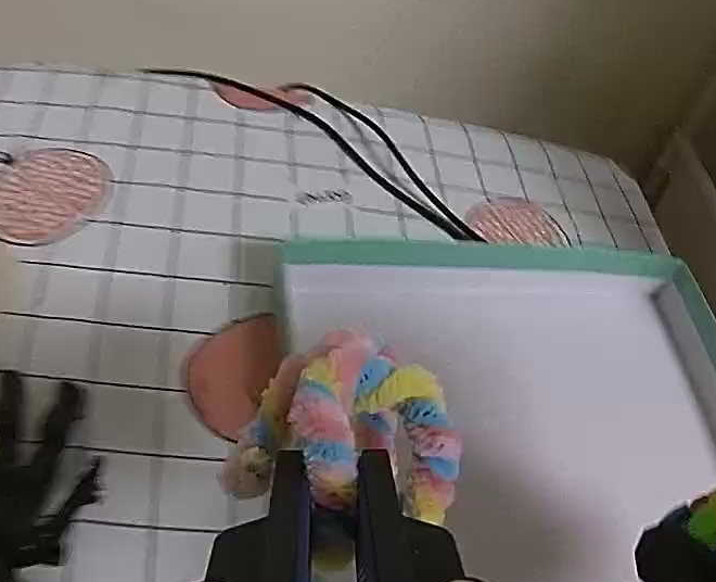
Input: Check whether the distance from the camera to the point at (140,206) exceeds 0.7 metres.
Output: No
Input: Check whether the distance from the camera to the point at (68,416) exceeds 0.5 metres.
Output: No
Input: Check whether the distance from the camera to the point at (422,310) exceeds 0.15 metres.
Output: Yes
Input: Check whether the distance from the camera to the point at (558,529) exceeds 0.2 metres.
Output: Yes
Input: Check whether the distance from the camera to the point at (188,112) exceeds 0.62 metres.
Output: No
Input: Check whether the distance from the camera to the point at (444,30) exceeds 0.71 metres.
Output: No
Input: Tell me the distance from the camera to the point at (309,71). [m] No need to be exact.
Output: The depth is 0.47 metres.
